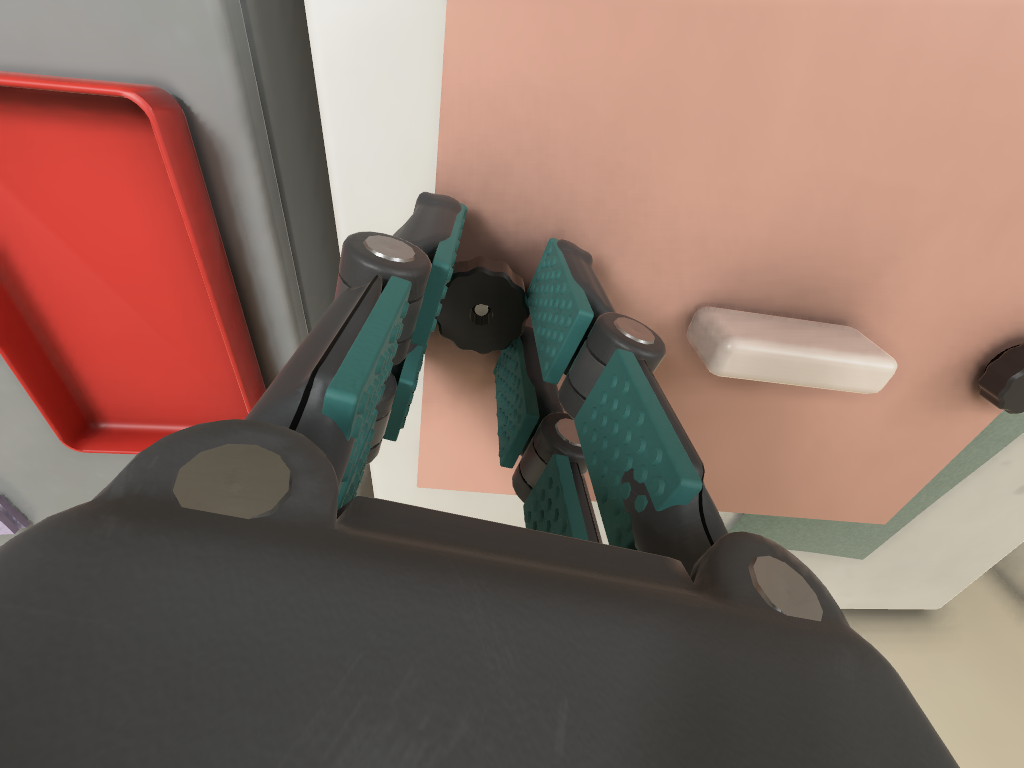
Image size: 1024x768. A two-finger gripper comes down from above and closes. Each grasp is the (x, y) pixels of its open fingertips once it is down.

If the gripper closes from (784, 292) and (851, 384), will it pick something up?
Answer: No

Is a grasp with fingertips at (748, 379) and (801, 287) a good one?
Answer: Yes

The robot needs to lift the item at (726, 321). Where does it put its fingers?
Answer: [[754, 387], [757, 268]]

